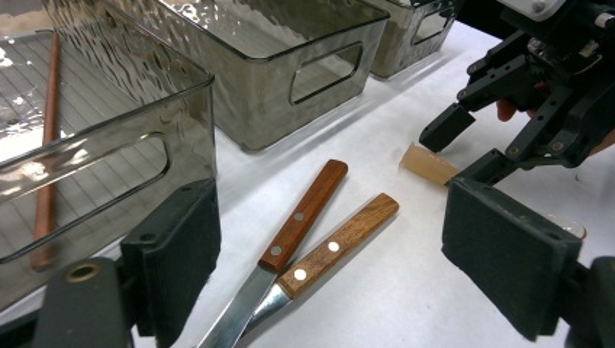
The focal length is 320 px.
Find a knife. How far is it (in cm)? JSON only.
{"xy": [242, 303], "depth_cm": 15.4}
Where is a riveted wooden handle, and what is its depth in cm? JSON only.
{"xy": [41, 255], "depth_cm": 13.9}
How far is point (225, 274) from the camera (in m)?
0.171
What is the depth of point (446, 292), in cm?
18.3
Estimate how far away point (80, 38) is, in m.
0.265
